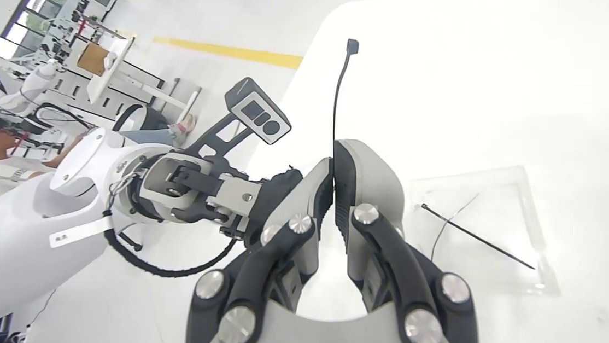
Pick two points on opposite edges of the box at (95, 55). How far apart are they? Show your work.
True span ~ 23.5 cm
Edge pixels: (88, 71), (100, 46)
Span in the image = sqrt((100 - 88)**2 + (71 - 46)**2) = 28 px
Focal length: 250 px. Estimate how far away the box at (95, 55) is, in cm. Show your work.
Distance = focal length * true span / span in the image = 250 * 23.5 / 28 = 209.8 cm
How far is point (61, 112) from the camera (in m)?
2.100
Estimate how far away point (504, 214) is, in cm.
22.0
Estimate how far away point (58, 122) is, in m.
2.085
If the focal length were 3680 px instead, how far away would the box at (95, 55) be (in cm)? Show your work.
Distance = focal length * true span / span in the image = 3680 * 23.5 / 28 = 3088.6 cm
